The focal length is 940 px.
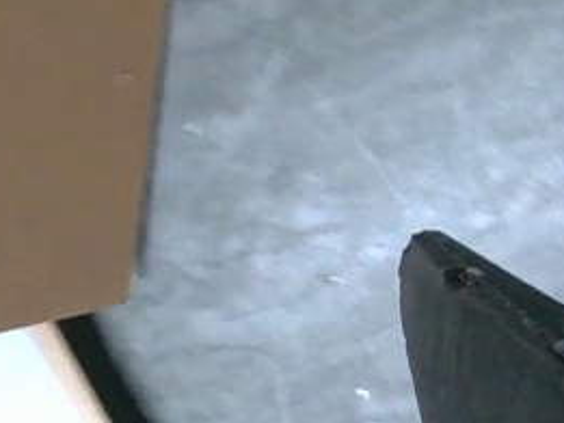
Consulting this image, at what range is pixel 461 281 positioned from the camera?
121mm

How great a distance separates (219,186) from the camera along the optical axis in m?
0.338

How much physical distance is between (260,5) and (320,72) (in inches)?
1.14

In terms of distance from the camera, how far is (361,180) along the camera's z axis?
0.315 meters

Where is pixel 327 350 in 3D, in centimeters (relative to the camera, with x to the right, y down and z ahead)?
(1.5, 5.0, 35.4)

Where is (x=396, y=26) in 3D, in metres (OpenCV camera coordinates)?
(0.034, -0.056, 0.286)

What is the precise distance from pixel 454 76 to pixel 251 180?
0.272 feet

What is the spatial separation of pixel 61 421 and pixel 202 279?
0.120m

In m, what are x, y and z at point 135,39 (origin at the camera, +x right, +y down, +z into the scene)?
(-0.051, -0.059, 0.315)

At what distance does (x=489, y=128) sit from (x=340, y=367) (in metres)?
0.113

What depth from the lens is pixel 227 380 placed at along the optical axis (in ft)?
1.250

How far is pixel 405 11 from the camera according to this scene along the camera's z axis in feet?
0.925

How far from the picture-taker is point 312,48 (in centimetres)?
29.9

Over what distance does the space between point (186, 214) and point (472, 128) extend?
113 millimetres

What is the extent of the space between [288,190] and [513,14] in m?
0.098

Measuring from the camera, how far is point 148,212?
357mm

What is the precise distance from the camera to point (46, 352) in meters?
0.406

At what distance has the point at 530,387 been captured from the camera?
0.320 feet
